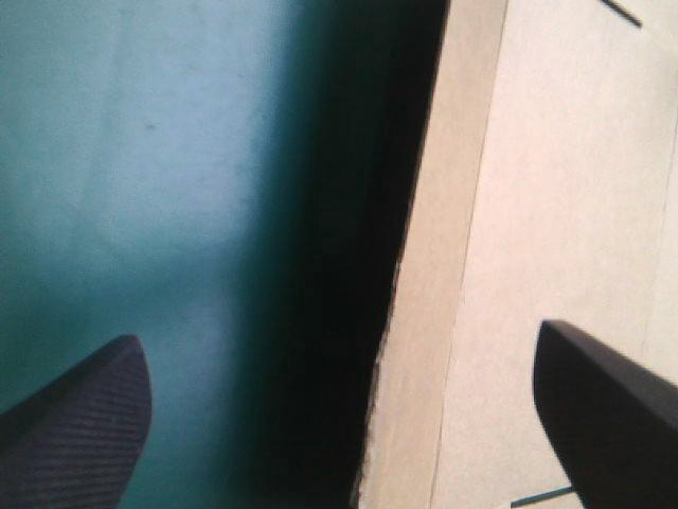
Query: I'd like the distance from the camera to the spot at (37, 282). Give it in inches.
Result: 6.0 in
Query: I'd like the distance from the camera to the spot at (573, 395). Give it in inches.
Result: 4.0 in
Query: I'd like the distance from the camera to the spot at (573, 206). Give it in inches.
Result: 11.6 in
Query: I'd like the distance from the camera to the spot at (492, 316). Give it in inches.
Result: 10.3 in
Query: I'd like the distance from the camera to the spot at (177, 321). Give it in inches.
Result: 6.9 in
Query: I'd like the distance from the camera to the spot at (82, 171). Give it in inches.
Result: 6.3 in
